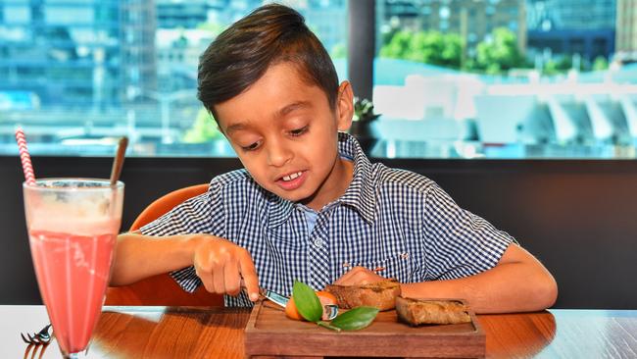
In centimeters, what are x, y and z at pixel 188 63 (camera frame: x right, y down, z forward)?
(-56, -50, 395)

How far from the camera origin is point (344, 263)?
1795mm

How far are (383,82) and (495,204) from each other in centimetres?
72

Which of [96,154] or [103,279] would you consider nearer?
[103,279]

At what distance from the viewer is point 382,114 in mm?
3779

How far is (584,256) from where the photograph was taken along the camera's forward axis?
11.9 feet

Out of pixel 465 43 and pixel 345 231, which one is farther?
pixel 465 43

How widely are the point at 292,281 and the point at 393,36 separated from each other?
2280 millimetres

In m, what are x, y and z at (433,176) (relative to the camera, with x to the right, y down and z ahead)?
(0.45, -0.01, 3.55)

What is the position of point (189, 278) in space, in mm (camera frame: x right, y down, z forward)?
(-247, 189, 1748)

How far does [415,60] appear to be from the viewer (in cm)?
388

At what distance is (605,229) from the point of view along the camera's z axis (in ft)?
11.8

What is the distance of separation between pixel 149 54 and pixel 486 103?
4.82ft

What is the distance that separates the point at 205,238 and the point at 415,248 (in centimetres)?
48

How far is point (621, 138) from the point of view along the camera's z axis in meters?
3.87

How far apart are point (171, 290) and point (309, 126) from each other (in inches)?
18.9

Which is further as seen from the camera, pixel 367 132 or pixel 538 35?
pixel 538 35

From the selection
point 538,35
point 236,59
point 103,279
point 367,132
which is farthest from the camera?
point 538,35

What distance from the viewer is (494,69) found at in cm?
387

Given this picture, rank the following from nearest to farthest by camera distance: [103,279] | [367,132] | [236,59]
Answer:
[103,279] < [236,59] < [367,132]

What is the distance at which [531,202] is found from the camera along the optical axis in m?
3.60

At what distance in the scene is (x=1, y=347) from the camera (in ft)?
4.06

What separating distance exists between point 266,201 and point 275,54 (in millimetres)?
378
